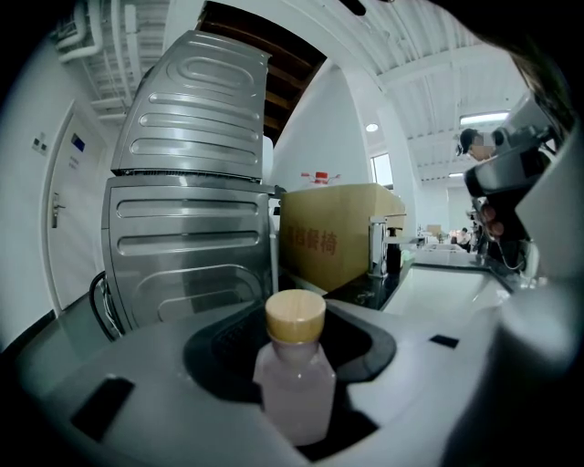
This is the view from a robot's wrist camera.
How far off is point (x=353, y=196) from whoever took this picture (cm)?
That's 45.2 cm.

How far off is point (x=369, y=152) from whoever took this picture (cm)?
That's 91.6 cm.

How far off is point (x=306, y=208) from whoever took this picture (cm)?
That's 63.4 cm.

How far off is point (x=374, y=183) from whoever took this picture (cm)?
That's 40.0 cm.

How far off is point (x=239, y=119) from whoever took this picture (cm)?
That's 37.7 cm.

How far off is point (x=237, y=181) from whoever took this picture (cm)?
That's 39.4 cm.

